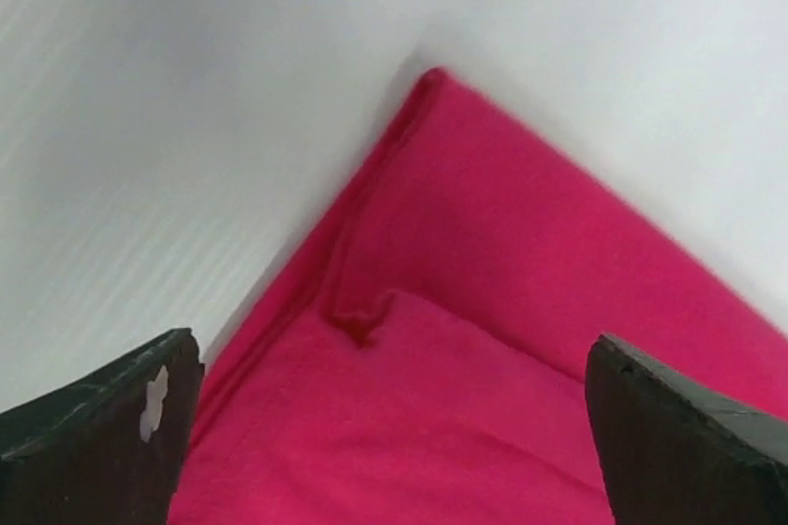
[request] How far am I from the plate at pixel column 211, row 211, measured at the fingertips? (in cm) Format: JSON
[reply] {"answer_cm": null}
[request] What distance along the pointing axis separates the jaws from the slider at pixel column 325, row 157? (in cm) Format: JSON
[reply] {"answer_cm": null}
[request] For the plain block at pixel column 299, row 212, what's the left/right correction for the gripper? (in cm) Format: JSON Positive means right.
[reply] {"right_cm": null}
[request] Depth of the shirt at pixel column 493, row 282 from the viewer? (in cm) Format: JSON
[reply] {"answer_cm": 24.0}
